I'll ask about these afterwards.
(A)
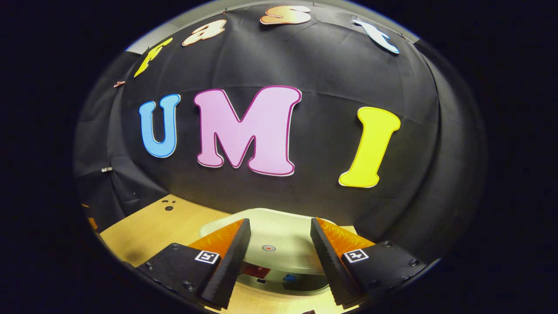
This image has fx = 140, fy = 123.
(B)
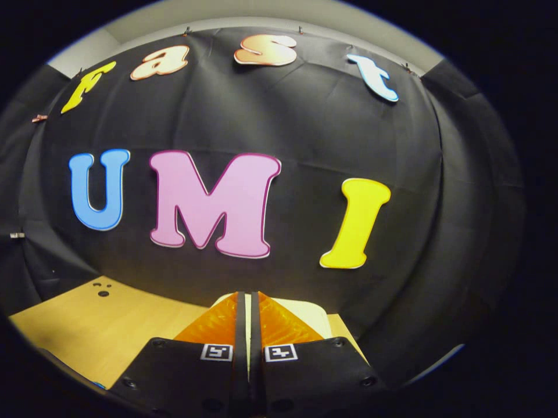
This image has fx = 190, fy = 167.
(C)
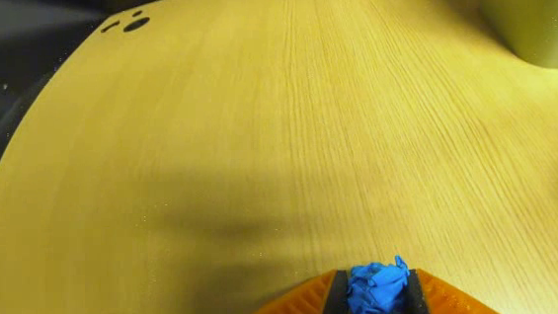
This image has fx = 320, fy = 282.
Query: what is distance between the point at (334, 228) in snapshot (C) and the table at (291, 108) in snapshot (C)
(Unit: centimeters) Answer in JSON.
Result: {"answer_cm": 12.9}
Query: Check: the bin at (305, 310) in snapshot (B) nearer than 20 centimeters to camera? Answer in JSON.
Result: {"answer": false}
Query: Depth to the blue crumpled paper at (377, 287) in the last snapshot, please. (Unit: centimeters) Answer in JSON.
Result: {"answer_cm": 11.9}
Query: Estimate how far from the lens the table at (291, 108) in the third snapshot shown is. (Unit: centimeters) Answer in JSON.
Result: {"answer_cm": 27.0}
